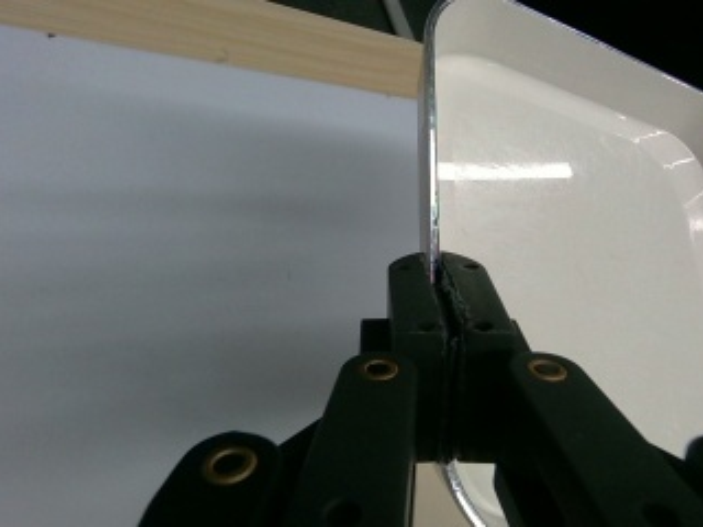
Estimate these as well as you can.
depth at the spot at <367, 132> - 325mm
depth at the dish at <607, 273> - 173mm
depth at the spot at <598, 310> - 165mm
